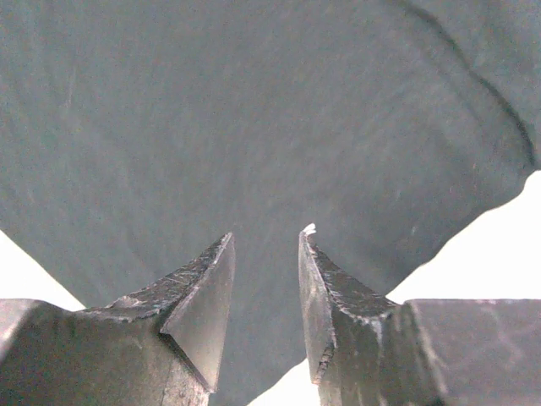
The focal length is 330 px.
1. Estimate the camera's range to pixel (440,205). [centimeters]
22.2
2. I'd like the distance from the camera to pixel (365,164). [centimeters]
22.3
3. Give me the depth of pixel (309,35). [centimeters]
21.0
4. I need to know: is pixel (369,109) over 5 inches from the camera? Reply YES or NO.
YES
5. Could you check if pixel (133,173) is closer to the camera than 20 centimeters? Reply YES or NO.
NO
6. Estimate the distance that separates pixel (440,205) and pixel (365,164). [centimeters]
5.8
